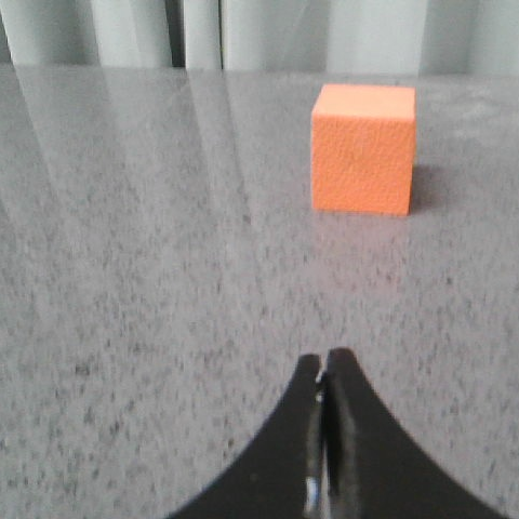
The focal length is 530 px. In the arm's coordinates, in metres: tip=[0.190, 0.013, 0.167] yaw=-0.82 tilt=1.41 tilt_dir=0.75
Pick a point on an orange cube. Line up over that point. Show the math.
Orange cube: pixel (362, 147)
Going straight down, the gripper lands: below the picture
Gap right in the picture ≈ 0.018 m
Gap up in the picture ≈ 0.207 m
Picture right, in the arm's axes = (cos(yaw), sin(yaw)) = (cos(-0.82), sin(-0.82)) = (0.682, -0.731)
Picture up, in the arm's axes = (-sin(yaw), cos(yaw)) = (0.731, 0.682)
Move = gap right × picture right + gap up × picture up = 0.018 × (0.682, -0.731) + 0.207 × (0.731, 0.682) = (0.164, 0.128) m
Goal = tip + move = (0.190, 0.013) + (0.164, 0.128) = (0.354, 0.141) m
Distance to move = √(0.164² + 0.128²) = 0.208 m
Lined up before moving (within 0.02 m)? 0.208 ≥ 0.02, so no
